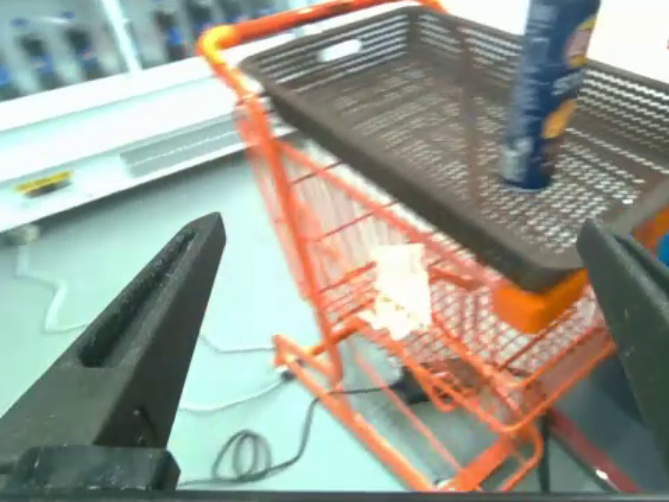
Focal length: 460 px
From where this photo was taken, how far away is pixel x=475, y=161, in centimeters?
Looks like 57.2 centimeters.

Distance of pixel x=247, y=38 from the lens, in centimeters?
The camera is 65.4 centimeters from pixel x=247, y=38.

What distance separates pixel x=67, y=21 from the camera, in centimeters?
About 146.6 centimeters from the camera.

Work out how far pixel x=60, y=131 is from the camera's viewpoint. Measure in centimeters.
Roughly 149.8 centimeters from the viewpoint.

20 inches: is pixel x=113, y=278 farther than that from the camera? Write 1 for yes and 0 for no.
1

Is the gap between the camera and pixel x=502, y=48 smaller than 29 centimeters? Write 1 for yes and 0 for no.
0

